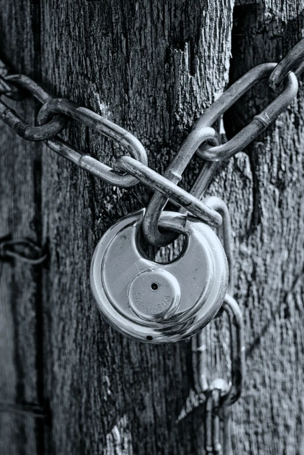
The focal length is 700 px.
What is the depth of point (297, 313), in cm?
41.4
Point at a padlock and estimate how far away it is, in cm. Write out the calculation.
Position in the image: (156, 283)
Edges: (90, 281), (228, 280)
Span in pixels = √((228 − 90)² + (281 − 280)²) = 138 px
Real span ≈ 7.0 cm
Distance from the camera = focal length × real span / span in pixels = 700 × 7.0 / 138 = 35.5 cm
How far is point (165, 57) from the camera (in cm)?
36.3
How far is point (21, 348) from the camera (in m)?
0.456
